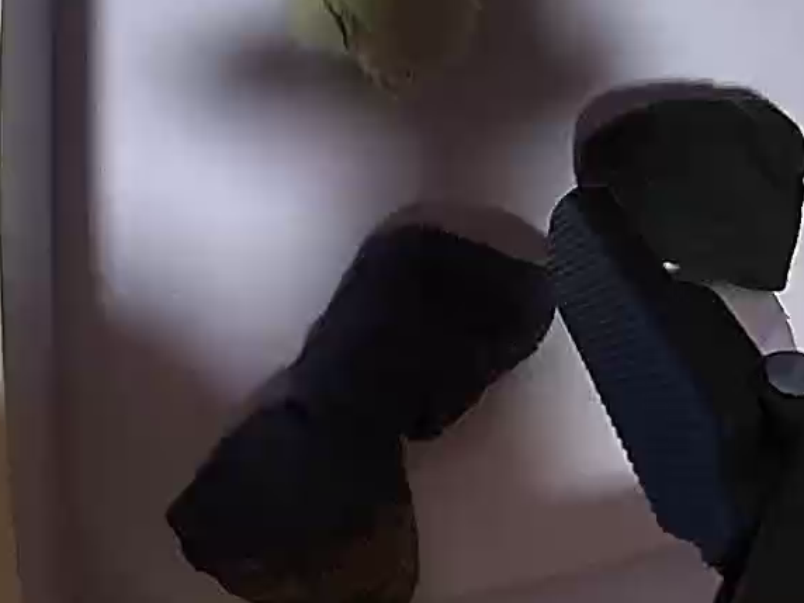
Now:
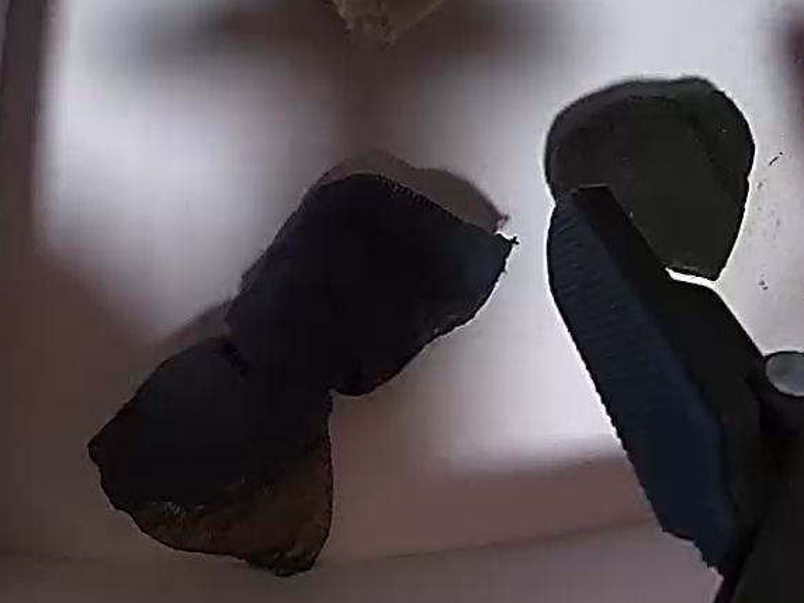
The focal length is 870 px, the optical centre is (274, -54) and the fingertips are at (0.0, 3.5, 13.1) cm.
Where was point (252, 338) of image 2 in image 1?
[315, 390]
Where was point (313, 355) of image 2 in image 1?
[380, 403]
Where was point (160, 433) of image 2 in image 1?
[231, 490]
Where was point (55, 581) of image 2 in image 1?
out of view
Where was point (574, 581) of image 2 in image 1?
[671, 598]
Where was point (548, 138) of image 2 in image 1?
[575, 159]
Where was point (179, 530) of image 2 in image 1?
[265, 587]
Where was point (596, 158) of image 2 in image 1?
[632, 172]
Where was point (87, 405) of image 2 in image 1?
[168, 472]
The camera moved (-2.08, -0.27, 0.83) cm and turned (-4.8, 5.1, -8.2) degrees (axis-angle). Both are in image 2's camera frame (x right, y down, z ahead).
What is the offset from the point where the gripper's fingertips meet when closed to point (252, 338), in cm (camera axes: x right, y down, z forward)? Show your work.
In image 1: (315, 390)
Lens distortion: large, but it has little effect on this depth
Corrected for the turn = (315, 390) rotated by (4.8, -5.1, 8.2) degrees = (181, 299)
Parallax in x = 181 - 252 = -71 px
Pixels from centre = 181 - 274 = -93 px
Depth = (focal length * move right - pixels from centre * move ahead) / parallax = (870 * (-2.08) - (-93) * 0.83) / (-71) = (-1809.6 - (-77.19)) / (-71) = -1732.41 / (-71) = 24.4 cm
Right of the camera ~ -0.7 cm
Down from the camera ~ 11.8 cm
Offset = (right, down, depth) - fingertips = (-0.7, 11.8, 24.4) - (0.0, 3.5, 13.1) = (-0.7, 8.3, 11.3) cm
If I closed now, would that point be between the fingertips? no
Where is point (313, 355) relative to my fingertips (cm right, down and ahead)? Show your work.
In image 1: (380, 403)
Lens distortion: large, but it has little effect on this depth
Corrected for the turn = (380, 403) rotated by (4.8, -5.1, 8.2) degrees = (241, 317)
Parallax in x = 241 - 313 = -72 px
Pixels from centre = 241 - 274 = -33 px
Depth = (focal length * move right - pixels from centre * move ahead) / parallax = (870 * (-2.08) - (-33) * 0.83) / (-72) = (-1809.6 - (-27.39)) / (-72) = -1782.21 / (-72) = 24.8 cm
Right of the camera ~ 1.2 cm
Down from the camera ~ 12.7 cm
Offset = (right, down, depth) - fingertips = (1.2, 12.7, 24.8) - (0.0, 3.5, 13.1) = (1.2, 9.2, 11.7) cm
If I closed now, would that point be between the fingertips? no
